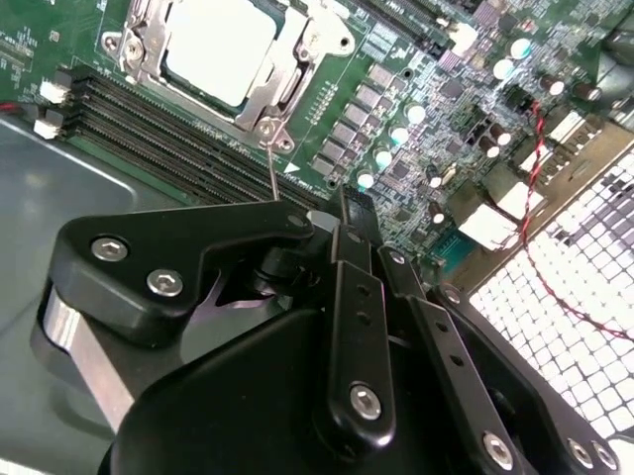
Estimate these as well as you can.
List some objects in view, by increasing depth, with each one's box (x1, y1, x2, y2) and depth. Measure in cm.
metal mesh panel: [471, 152, 634, 437], 14.9 cm
green motherboard: [0, 0, 632, 272], 18.3 cm
black memory slot: [83, 75, 324, 209], 20.9 cm
black memory slot: [85, 97, 268, 201], 21.1 cm

